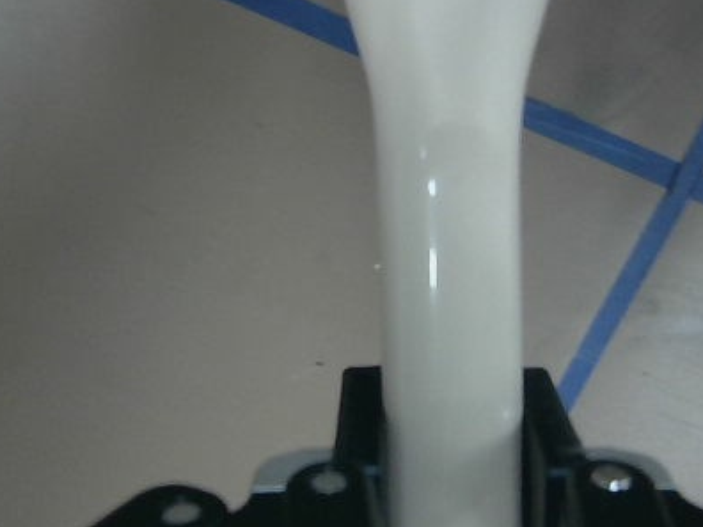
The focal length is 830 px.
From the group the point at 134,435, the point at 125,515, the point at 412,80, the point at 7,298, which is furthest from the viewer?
the point at 134,435

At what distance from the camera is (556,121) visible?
0.893ft

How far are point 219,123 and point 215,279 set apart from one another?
0.174ft

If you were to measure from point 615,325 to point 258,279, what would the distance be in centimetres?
13.0

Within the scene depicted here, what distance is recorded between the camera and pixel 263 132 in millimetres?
265

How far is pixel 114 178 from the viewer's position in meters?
0.266

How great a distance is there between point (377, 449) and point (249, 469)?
0.186 m

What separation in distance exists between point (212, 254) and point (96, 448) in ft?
0.271

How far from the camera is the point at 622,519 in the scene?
10.1cm

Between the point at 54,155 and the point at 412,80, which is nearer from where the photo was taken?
the point at 412,80

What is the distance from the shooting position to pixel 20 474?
11.76 inches

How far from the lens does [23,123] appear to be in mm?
257

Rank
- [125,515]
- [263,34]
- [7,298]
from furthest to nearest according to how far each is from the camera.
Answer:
[7,298] > [263,34] > [125,515]

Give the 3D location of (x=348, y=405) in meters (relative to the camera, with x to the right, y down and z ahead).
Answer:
(0.000, 0.024, 0.141)

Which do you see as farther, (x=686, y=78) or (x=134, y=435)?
(x=134, y=435)

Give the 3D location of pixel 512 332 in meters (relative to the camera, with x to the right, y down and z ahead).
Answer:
(0.027, 0.011, 0.137)

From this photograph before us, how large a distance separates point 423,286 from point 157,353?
0.174 meters

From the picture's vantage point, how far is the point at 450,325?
0.440 feet

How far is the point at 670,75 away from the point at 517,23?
0.160 metres

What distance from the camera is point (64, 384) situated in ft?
0.947

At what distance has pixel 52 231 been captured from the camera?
0.269 meters

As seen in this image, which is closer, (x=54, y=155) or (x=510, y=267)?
(x=510, y=267)

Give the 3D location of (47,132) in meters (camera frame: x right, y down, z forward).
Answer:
(-0.094, -0.041, 0.259)
